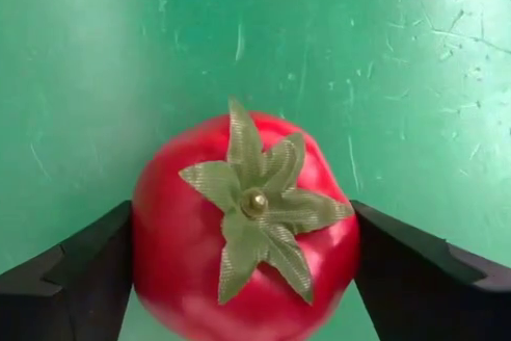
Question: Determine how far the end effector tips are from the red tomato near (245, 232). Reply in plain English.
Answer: The red tomato near (245, 232) lies roughly 35 millimetres from the fingertips.

